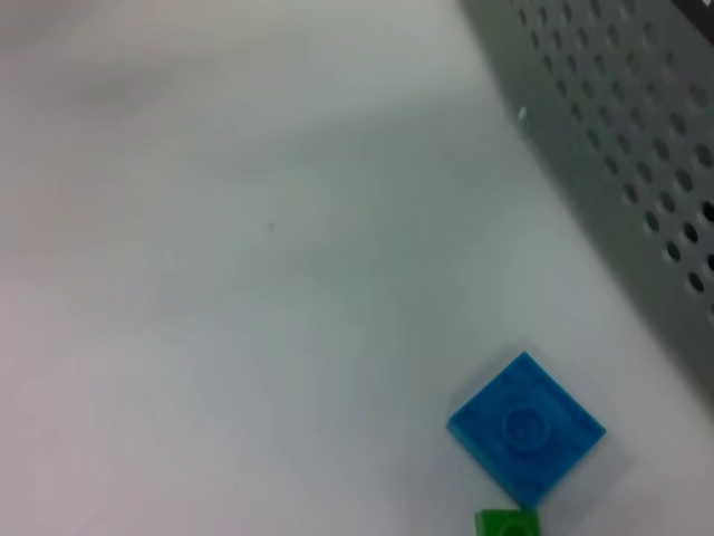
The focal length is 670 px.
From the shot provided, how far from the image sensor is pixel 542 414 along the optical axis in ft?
0.649

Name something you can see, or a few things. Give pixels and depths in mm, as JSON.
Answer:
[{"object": "blue block", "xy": [526, 426], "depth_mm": 196}]

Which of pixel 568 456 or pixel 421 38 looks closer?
pixel 568 456

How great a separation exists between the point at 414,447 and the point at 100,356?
9.9 centimetres

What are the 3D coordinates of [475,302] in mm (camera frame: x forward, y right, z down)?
(219, 36, 10)

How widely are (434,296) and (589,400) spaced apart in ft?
0.186

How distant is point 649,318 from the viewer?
0.712 ft

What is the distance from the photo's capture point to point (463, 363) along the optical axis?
21.0 cm

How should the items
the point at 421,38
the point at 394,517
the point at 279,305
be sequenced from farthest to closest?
1. the point at 421,38
2. the point at 279,305
3. the point at 394,517

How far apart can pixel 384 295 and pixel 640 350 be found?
0.270 ft

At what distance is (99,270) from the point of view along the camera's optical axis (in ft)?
0.727

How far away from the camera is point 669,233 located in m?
0.180

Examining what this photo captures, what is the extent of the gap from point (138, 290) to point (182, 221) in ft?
0.091

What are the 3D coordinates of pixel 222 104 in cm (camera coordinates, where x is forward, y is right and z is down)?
(25.1, -5.2, -6.1)

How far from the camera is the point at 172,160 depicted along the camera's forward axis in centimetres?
24.0

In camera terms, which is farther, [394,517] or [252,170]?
[252,170]

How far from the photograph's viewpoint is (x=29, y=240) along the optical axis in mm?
226

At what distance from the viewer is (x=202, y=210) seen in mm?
232
